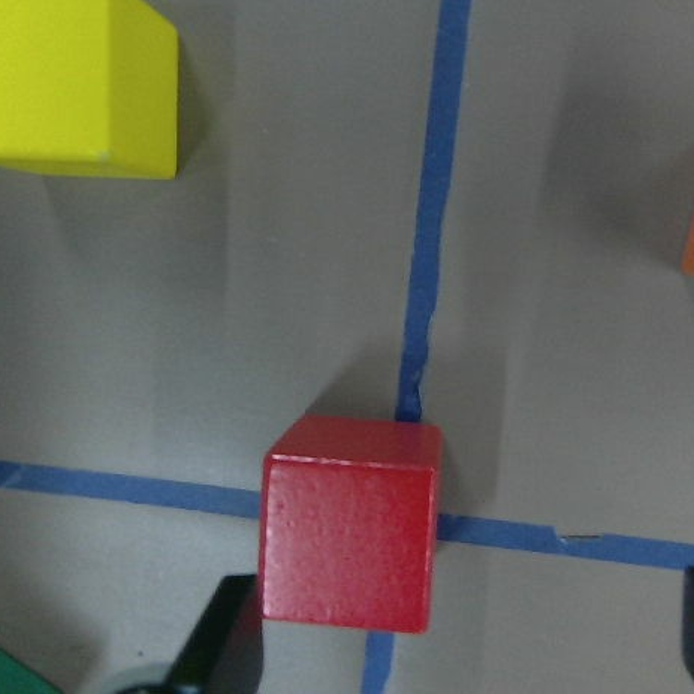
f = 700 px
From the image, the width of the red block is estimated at 1.9 inches.
